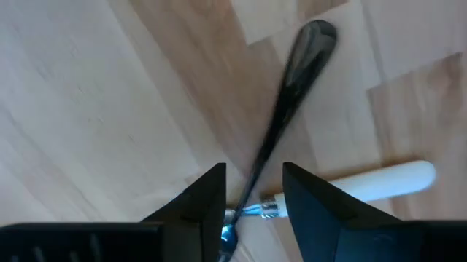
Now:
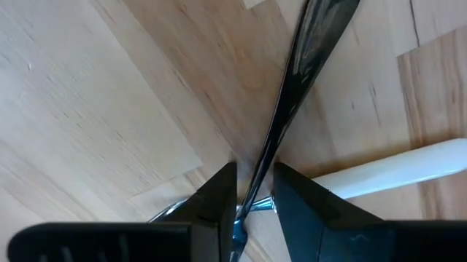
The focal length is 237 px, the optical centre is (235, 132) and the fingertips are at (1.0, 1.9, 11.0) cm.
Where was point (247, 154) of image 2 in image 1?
[242, 165]
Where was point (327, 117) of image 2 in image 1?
[311, 137]
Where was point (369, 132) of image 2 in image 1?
[346, 150]
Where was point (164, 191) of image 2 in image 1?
[167, 193]
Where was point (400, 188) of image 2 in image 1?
[374, 202]
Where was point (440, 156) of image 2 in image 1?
[406, 175]
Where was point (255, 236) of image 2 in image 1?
[243, 241]
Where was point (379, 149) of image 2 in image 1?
[353, 166]
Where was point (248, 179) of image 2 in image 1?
[241, 186]
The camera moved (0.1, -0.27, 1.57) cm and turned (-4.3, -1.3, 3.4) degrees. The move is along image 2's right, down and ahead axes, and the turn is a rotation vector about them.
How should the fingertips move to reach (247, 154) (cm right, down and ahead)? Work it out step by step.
Match in image 1: (242, 165)
Lens distortion: small
With the camera's turn undone = (242, 165) rotated by (4.3, 1.3, -3.4) degrees = (249, 146)
Shift in y = 146 - 154 = -8 px, too small to triangulate
Estimated depth ≈ 9.7 cm
Right of the camera = (x - centre x) × depth / focal length = (247 - 235) × 9.7 / 237 = 0.5 cm
Down from the camera = (y - centre y) × depth / focal length = (154 - 132) × 9.7 / 237 = 0.9 cm
Offset = (right, down, depth) - fingertips = (0.5, 0.9, 9.7) - (1.0, 1.9, 11.0) = (-0.5, -1.0, -1.3) cm
Between the fingers? maybe
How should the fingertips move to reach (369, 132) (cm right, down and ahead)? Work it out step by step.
Match in image 1: (346, 150)
Lens distortion: small
With the camera's turn undone = (346, 150) rotated by (4.3, 1.3, -3.4) degrees = (353, 125)
Shift in x = 353 - 369 = -16 px
Pixels from centre = 353 - 235 = 118 px
Depth = (focal length × move right - pixels from centre × move ahead) / shift = (237 × 0.1 - 118 × 1.57) / (-16) = (23.7 - 185.26) / (-16) = -161.56 / (-16) = 10.1 cm
Right of the camera = (x - centre x) × depth / focal length = (369 - 235) × 10.1 / 237 = 5.7 cm
Down from the camera = (y - centre y) × depth / focal length = (132 - 132) × 10.1 / 237 = 0.0 cm
Offset = (right, down, depth) - fingertips = (5.7, 0.0, 10.1) - (1.0, 1.9, 11.0) = (4.7, -1.9, -0.9) cm
Between the fingers? no
